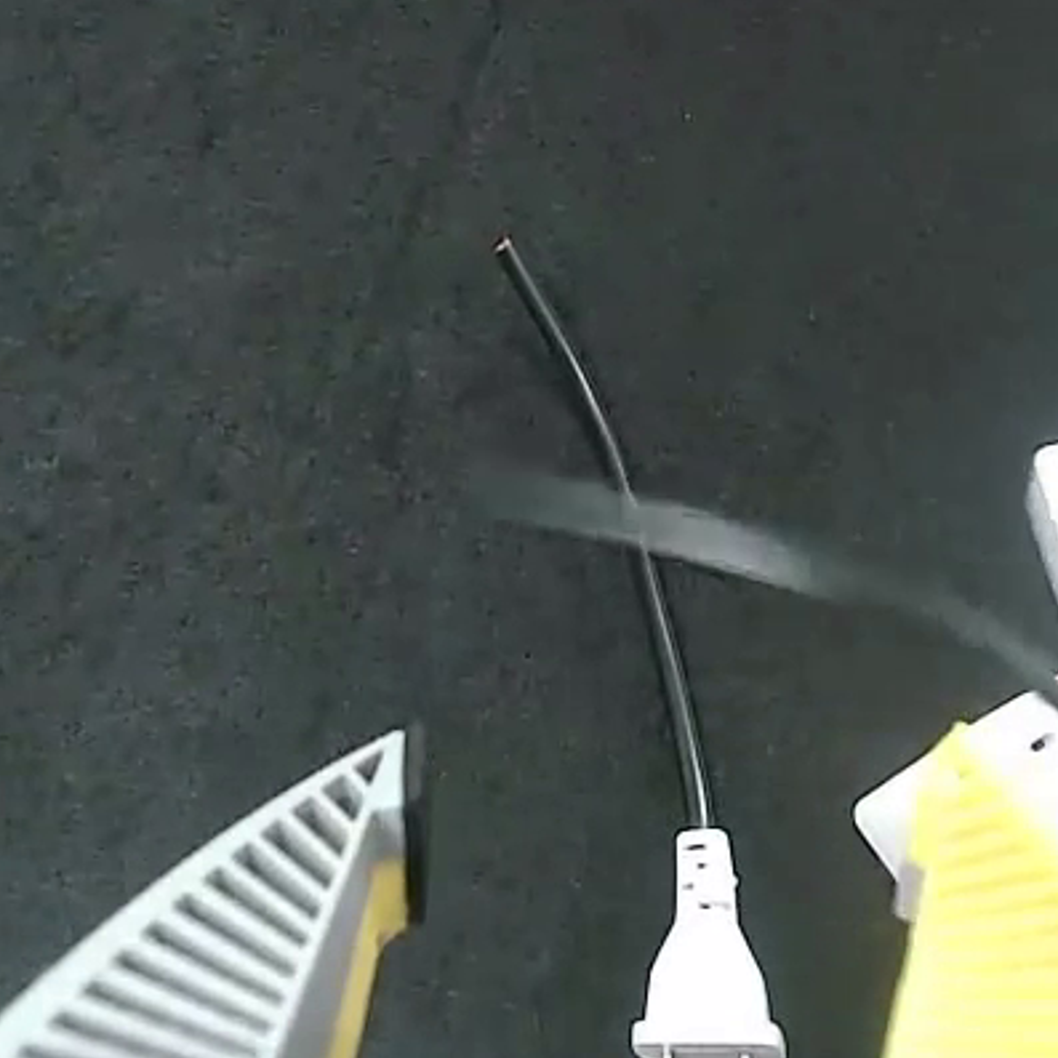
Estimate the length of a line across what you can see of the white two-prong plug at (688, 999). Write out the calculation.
Actual size ≈ 2.0 cm
Edge pixels: (645, 1012), (763, 979)
Apparent size = √((763 - 645)² + (1012 - 979)²) = 123 px
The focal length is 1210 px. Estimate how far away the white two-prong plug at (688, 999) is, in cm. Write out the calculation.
Distance = focal length · actual size / apparent size = 1210 · 2.0 / 123 = 19.7 cm
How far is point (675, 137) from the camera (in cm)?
28.1
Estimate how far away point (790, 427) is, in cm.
25.5
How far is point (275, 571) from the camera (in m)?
0.234
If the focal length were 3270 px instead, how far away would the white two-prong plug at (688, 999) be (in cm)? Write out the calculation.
Distance = focal length · actual size / apparent size = 3270 · 2.0 / 123 = 53.2 cm
